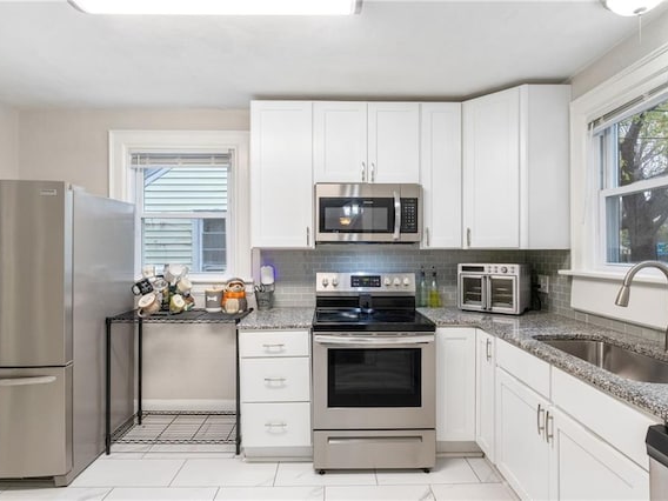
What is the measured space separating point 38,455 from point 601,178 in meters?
3.50

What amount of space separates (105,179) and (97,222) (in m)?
0.75

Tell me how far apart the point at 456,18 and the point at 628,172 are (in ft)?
4.10

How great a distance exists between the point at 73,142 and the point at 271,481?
2.81 m

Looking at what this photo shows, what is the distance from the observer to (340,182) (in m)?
2.68

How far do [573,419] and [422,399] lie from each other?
0.92m

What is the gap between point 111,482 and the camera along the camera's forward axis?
219cm

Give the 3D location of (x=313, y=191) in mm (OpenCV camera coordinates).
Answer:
(-140, -401, 2686)

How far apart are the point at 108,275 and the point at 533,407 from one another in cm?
257

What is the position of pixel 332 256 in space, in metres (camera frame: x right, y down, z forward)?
(-0.01, 0.05, 3.01)

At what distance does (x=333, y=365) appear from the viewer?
2291 mm

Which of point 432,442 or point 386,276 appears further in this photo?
point 386,276

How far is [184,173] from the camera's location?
10.3ft

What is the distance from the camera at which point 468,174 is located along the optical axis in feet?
8.84

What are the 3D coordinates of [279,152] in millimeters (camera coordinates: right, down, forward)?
(-369, -662, 2681)

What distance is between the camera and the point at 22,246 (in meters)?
2.09

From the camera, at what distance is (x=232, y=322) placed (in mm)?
2950

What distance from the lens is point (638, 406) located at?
117 centimetres

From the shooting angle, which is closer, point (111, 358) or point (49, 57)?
point (49, 57)

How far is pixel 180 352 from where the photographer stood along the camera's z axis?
10.00 ft

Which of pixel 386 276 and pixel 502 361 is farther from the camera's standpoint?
pixel 386 276
